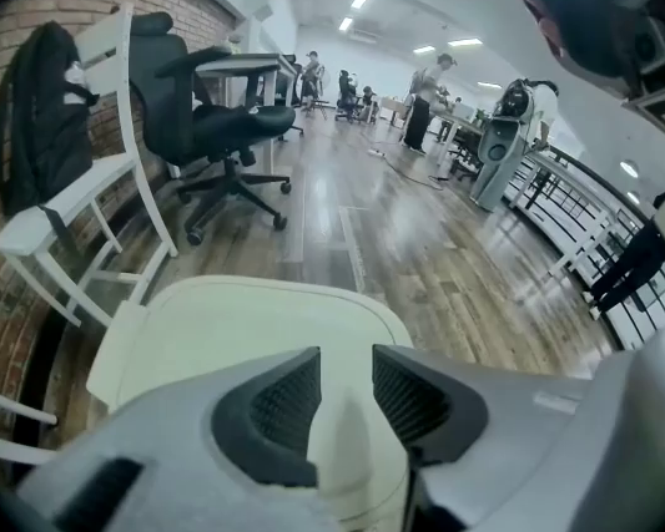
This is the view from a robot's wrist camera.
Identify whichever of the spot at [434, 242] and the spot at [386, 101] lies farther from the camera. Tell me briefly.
The spot at [386, 101], by depth.
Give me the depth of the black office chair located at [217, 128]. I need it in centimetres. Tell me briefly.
Estimated at 45.5 cm.
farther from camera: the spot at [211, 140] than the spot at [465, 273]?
no
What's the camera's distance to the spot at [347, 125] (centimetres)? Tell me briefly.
It's 324.1 cm away.
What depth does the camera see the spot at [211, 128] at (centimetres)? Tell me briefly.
It's 45.2 cm away.
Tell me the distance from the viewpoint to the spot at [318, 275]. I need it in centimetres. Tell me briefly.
That's 71.0 cm.
